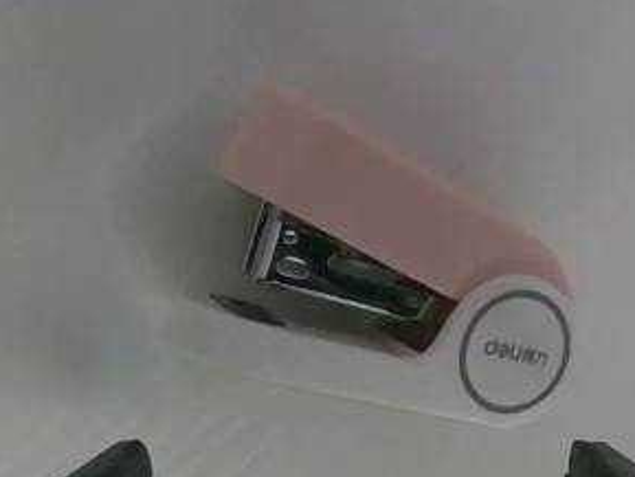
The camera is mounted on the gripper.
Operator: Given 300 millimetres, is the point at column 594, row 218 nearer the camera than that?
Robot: yes
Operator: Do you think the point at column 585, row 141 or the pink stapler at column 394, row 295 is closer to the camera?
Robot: pink stapler at column 394, row 295
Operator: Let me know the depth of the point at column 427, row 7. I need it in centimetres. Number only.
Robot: 16.9
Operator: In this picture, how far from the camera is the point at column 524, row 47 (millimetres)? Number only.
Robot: 176
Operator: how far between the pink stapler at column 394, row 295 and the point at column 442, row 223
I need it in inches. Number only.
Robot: 0.6
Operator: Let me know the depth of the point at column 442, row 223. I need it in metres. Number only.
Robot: 0.153
